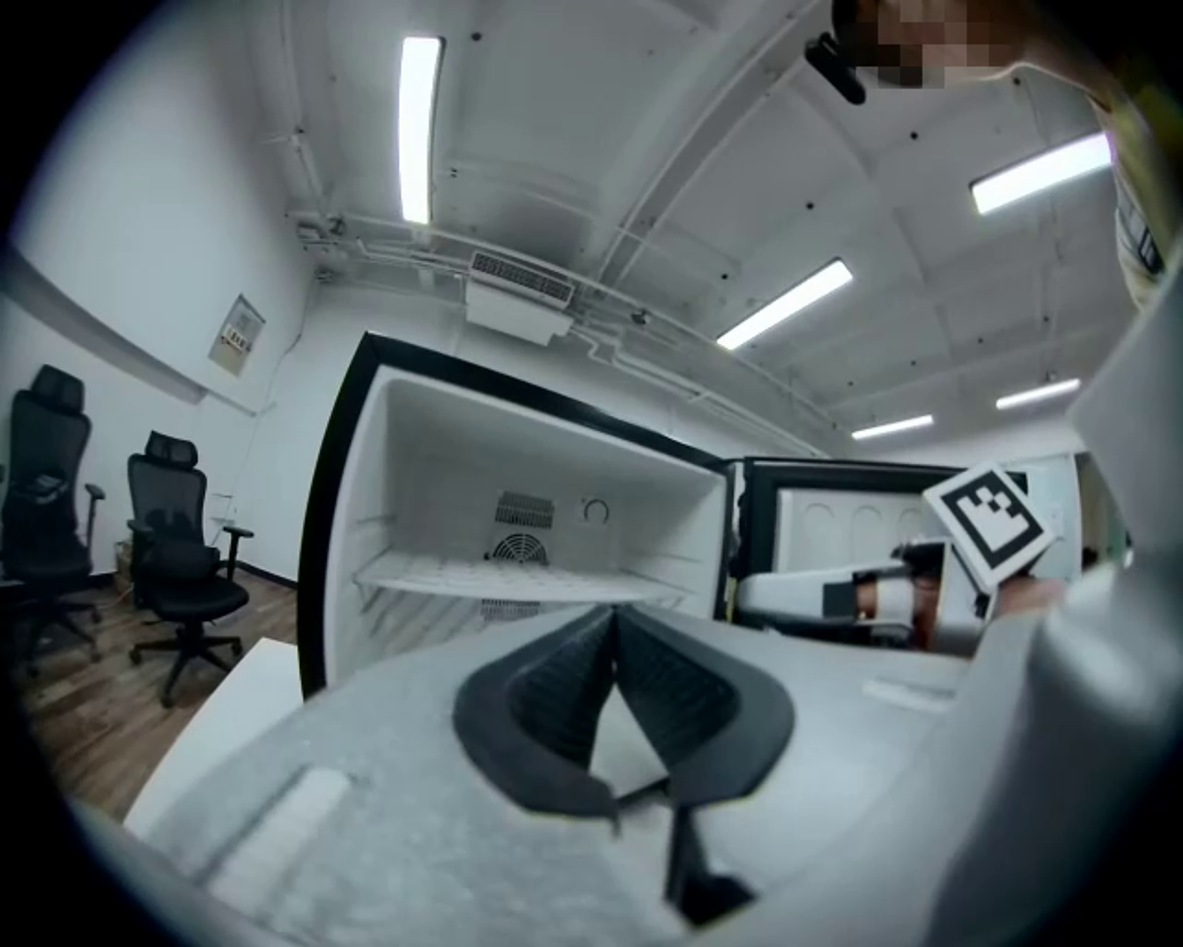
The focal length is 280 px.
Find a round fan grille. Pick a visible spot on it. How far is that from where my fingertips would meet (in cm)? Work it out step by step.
Where the fingertips would meet: at (616, 599), depth ≈ 11.0 cm
Round fan grille: at (520, 548), depth ≈ 40.3 cm
Forward = object depth − fingertip depth = 40.3 − 11.0 = 29.3 cm
Right of the fingertips ≈ -12.4 cm
Down from the fingertips ≈ 6.3 cm
Total distance = √(forward² + right² + down²) = √(29.3² + (-12.4)² + 6.3²) = 32.4 cm
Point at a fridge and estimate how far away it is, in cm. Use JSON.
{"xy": [474, 498], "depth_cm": 38.0}
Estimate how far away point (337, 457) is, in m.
0.15
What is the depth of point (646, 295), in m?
2.69
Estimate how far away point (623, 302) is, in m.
2.59
